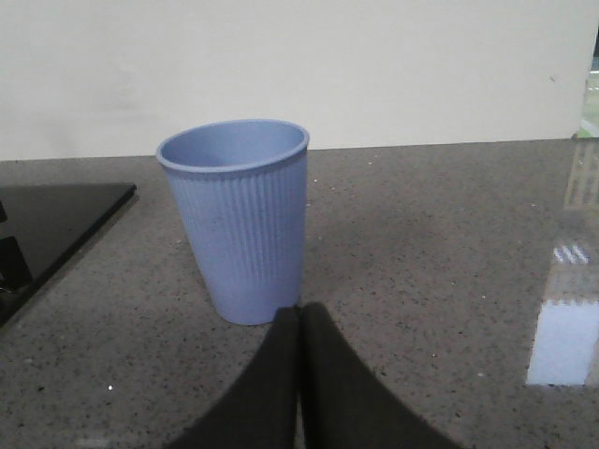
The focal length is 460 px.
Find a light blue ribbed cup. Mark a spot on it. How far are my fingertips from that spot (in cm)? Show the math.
Where the fingertips would meet: pixel (305, 339), depth ~ 11.7 cm
Light blue ribbed cup: pixel (236, 173), depth ~ 21.6 cm
Forward = object depth - fingertip depth = 21.6 - 11.7 = 9.9 cm
Right of the fingertips ~ -3.2 cm
Down from the fingertips ~ -5.1 cm
Straight-line distance = sqrt(forward**2 + right**2 + down**2) = sqrt(9.9**2 + (-3.2)**2 + (-5.1)**2) = 11.6 cm
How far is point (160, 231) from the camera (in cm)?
39.0
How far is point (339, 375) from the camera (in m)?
0.080
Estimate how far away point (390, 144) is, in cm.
54.0
